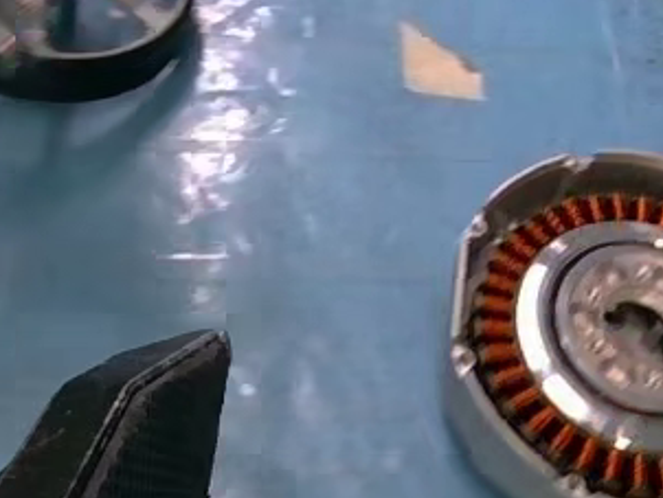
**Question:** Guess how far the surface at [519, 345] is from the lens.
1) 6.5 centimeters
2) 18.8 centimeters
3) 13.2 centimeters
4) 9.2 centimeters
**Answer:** 2)

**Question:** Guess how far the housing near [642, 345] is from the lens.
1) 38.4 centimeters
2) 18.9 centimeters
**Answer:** 2)

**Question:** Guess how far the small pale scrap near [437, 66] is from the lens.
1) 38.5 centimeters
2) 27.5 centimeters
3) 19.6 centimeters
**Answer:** 2)

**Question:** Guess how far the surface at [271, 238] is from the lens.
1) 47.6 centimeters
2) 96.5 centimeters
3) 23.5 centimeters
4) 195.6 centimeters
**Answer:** 3)

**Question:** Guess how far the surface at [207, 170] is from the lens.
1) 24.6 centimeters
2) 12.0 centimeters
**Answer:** 1)

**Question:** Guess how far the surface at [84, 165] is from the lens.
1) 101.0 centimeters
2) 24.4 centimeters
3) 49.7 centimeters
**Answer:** 2)

